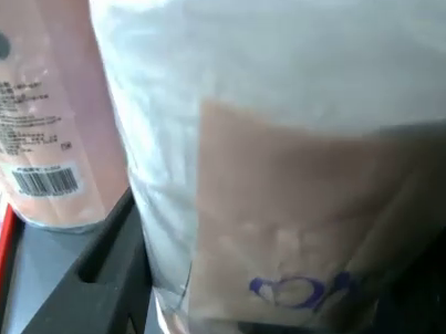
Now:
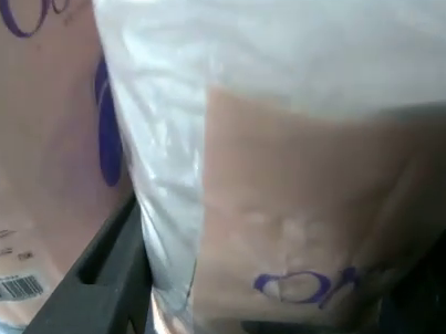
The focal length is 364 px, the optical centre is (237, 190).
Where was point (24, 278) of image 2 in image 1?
[64, 170]
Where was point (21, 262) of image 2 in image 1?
[63, 152]
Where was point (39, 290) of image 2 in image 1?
[75, 185]
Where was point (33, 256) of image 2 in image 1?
[72, 147]
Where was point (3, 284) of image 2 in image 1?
[48, 175]
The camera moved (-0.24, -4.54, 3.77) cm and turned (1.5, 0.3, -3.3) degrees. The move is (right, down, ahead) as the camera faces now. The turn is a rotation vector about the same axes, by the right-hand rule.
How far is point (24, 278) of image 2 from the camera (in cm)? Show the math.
Match in image 1: (64, 170)
Lens distortion: small
Corrected for the turn = (64, 170) rotated by (-1.5, -0.3, 3.3) degrees = (63, 170)
Disparity in y = 170 - 278 = -108 px
Pixels from centre = 170 - 190 = -20 px
Depth = (focal length × move down - pixels from centre × move ahead) / disparity = (364 × (-4.54) - (-20) × 3.77) / (-108) = (-1652.56 - (-75.4)) / (-108) = -1577.16 / (-108) = 14.6 cm
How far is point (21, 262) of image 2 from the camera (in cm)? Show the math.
Match in image 1: (63, 152)
Lens distortion: small
Corrected for the turn = (63, 152) rotated by (-1.5, -0.3, 3.3) degrees = (63, 152)
Disparity in y = 152 - 262 = -110 px
Pixels from centre = 152 - 190 = -38 px
Depth = (focal length × move down - pixels from centre × move ahead) / disparity = (364 × (-4.54) - (-38) × 3.77) / (-110) = (-1652.56 - (-143.26)) / (-110) = -1509.3 / (-110) = 13.7 cm
